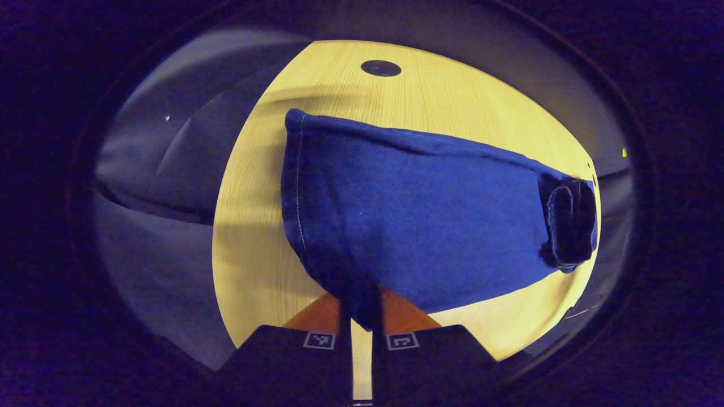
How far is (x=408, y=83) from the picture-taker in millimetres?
174

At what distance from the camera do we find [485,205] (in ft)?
0.516

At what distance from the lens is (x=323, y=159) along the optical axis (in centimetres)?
15.6

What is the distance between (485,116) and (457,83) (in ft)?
0.237

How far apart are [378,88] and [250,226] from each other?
22.2 cm

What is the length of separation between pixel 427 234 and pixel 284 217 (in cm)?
12.5

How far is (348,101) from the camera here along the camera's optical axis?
0.167 meters

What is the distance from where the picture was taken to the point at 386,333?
0.069 meters

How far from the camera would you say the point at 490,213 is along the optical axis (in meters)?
0.156

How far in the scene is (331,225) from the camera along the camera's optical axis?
0.144 meters

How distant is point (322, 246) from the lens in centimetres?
14.1

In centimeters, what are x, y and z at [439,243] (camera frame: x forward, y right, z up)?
(14.8, 6.8, -3.7)

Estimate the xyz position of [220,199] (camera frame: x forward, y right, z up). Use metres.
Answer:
(0.148, -0.149, 0.009)

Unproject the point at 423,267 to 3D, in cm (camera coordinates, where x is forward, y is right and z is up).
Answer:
(14.2, 5.3, -5.9)

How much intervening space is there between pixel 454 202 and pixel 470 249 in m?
0.055

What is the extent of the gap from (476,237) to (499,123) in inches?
7.71

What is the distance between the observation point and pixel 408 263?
0.141 m

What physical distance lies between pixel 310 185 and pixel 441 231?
0.125m
